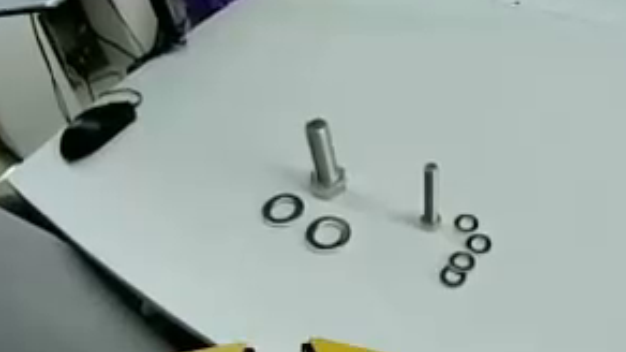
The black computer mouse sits 54.3 cm from the camera.
